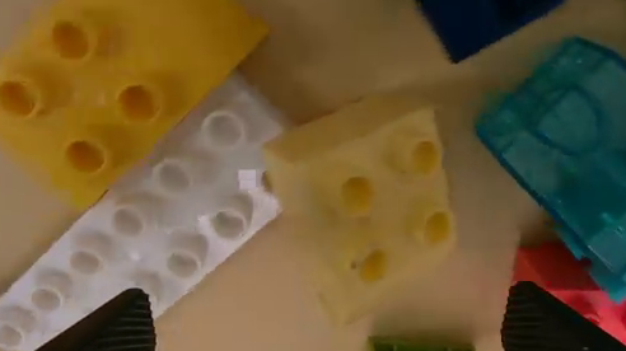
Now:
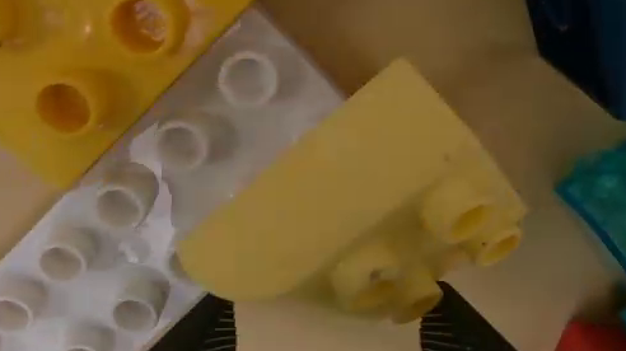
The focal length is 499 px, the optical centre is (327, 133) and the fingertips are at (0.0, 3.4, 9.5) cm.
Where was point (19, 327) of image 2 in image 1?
[53, 308]
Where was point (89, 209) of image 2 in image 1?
[107, 222]
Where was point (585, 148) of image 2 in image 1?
[491, 94]
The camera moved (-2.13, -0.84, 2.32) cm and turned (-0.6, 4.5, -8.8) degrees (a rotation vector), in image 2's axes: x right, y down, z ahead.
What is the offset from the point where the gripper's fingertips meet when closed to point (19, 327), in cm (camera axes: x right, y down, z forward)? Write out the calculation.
Match in image 1: (53, 308)
Lens distortion: small
Without the rotation = (53, 308) rotated by (0.6, -4.5, 8.8) degrees = (-24, 262)
Disparity in y = 262 − 327 = -65 px
Pixels from centre = 262 − 133 = 129 px
Depth = (focal length × move down − pixels from centre × move ahead) / disparity = (499 × (-0.84) − 129 × 2.32) / (-65) = (-419.16 − 299.28) / (-65) = -718.44 / (-65) = 11.1 cm
Right of the camera = (x − centre x) × depth / focal length = (19 − 327) × 11.1 / 499 = -6.9 cm
Down from the camera = (y − centre y) × depth / focal length = (327 − 133) × 11.1 / 499 = 4.3 cm
Offset = (right, down, depth) − fingertips = (-6.9, 4.3, 11.1) − (0.0, 3.4, 9.5) = (-6.9, 0.9, 1.6) cm
Would the fingertips close on that exact spot? no
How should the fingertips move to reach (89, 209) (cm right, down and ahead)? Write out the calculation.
Match in image 1: (107, 222)
Lens distortion: small
Without the rotation = (107, 222) rotated by (0.6, -4.5, 8.8) degrees = (48, 181)
Disparity in x = 48 − 89 = -41 px
Pixels from centre = 48 − 327 = -279 px
Depth = (focal length × move right − pixels from centre × move ahead) / disparity = (499 × (-2.13) − (-279) × 2.32) / (-41) = (-1062.87 − (-647.28)) / (-41) = -415.59 / (-41) = 10.1 cm
Right of the camera = (x − centre x) × depth / focal length = (89 − 327) × 10.1 / 499 = -4.8 cm
Down from the camera = (y − centre y) × depth / focal length = (209 − 133) × 10.1 / 499 = 1.5 cm
Offset = (right, down, depth) − fingertips = (-4.8, 1.5, 10.1) − (0.0, 3.4, 9.5) = (-4.8, -1.9, 0.6) cm
Would the fingertips close on that exact spot? maybe
